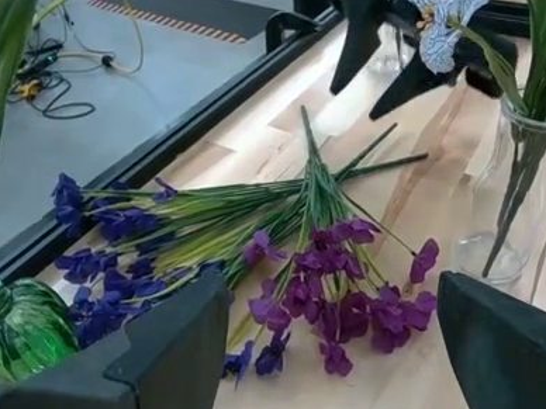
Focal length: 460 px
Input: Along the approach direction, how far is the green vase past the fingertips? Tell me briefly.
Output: Roughly 0.142 m ahead of the tips.
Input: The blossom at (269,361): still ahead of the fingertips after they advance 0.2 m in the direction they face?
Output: Nope
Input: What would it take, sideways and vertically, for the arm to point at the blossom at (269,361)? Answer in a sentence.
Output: The offset is 0.027 m to the left and 0.142 m down.
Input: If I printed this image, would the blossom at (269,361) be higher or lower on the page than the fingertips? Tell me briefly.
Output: In the image, the blossom at (269,361) appears lower than the fingertips.
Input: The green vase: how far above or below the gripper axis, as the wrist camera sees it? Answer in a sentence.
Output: That's 0.114 m down, gripper frame.
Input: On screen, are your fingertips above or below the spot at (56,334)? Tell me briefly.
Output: The fingertips appear above the spot at (56,334) in the 2D image.
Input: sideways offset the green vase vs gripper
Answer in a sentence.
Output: I'd say 0.184 m to the left.
